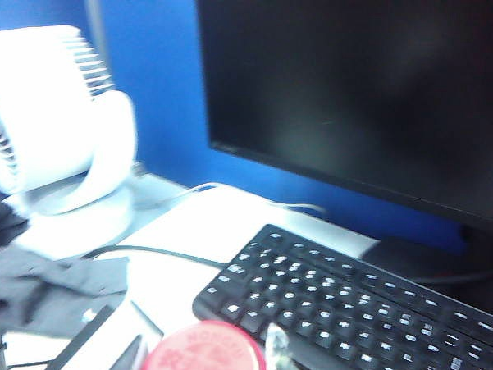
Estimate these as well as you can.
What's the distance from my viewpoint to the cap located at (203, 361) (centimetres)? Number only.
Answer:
8.8
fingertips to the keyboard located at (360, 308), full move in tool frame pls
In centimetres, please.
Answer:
11.8 right, then 19.6 down, then 18.9 forward
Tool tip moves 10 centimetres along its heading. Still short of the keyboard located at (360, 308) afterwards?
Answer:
yes
